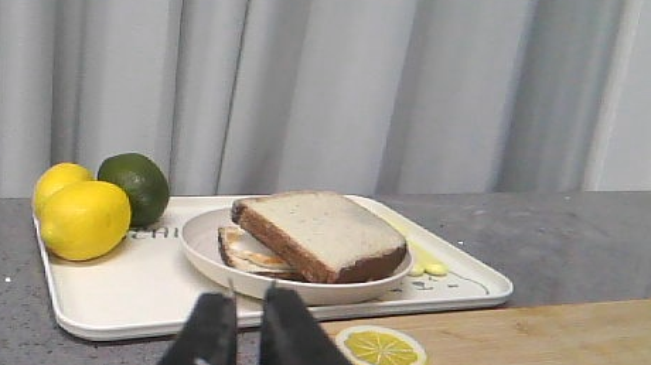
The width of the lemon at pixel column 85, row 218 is 3 inches.
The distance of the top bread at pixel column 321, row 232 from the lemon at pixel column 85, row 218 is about 7 inches.
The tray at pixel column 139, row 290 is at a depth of 21 inches.
